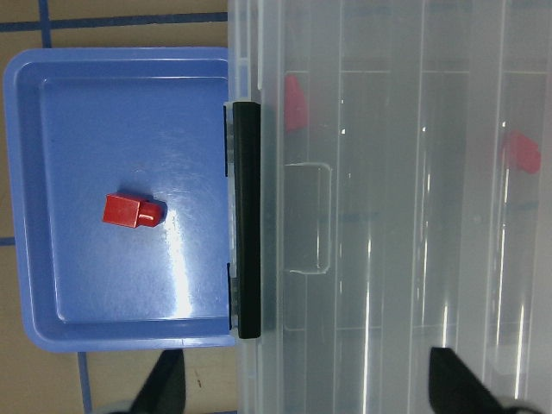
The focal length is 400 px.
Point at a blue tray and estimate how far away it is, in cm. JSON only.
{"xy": [104, 121], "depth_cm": 45.2}
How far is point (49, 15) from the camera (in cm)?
44.1
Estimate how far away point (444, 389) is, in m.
0.131
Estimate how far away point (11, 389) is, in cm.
47.9
